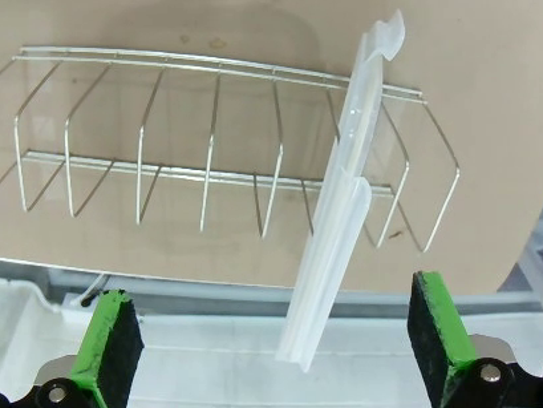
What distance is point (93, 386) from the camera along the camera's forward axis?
0.314ft

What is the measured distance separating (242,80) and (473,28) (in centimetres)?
17.4

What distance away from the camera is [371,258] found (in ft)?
1.42

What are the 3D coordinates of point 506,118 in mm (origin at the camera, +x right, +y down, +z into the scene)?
(191, -68, 358)

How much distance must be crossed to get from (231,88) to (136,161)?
0.10 metres

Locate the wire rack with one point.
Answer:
(125, 166)

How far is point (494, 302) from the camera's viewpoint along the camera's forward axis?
1.80 m

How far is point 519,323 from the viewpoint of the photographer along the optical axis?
174.5 cm

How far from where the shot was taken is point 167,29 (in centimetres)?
31.0

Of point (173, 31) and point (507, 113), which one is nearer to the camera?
point (173, 31)

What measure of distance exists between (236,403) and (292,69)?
1283 mm

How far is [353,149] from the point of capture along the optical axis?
0.20 metres

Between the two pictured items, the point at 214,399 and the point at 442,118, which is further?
the point at 214,399

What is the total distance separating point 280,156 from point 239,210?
7.5 cm

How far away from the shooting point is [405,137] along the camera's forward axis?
366 millimetres

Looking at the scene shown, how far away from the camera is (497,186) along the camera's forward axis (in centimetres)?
39.6

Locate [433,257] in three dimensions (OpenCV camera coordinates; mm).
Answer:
(153, 51, 439)

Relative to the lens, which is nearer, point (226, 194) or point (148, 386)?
point (226, 194)
